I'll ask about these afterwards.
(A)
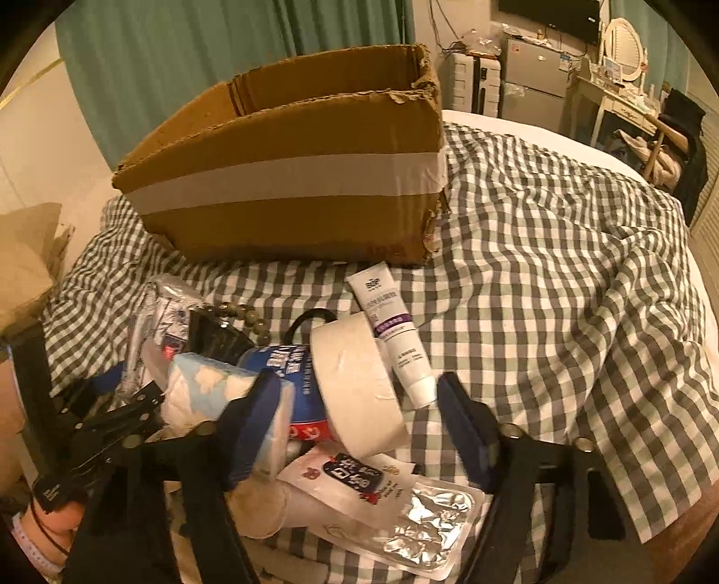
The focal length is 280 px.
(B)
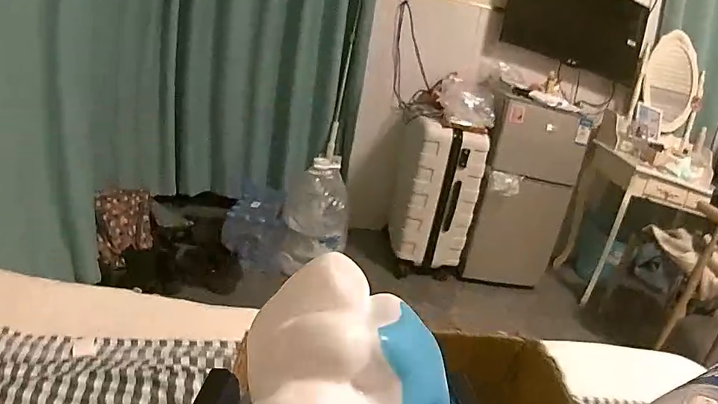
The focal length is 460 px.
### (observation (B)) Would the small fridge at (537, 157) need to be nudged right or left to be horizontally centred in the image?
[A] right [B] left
[B]

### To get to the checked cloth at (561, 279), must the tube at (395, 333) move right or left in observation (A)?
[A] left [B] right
[B]

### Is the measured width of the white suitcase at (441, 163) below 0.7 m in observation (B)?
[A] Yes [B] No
[A]

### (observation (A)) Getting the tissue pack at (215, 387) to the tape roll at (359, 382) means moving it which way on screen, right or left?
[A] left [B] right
[B]

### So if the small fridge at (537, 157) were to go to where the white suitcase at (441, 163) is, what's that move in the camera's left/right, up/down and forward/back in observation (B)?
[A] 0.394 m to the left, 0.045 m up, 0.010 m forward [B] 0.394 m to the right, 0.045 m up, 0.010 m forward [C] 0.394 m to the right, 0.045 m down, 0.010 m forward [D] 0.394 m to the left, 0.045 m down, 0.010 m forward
[D]

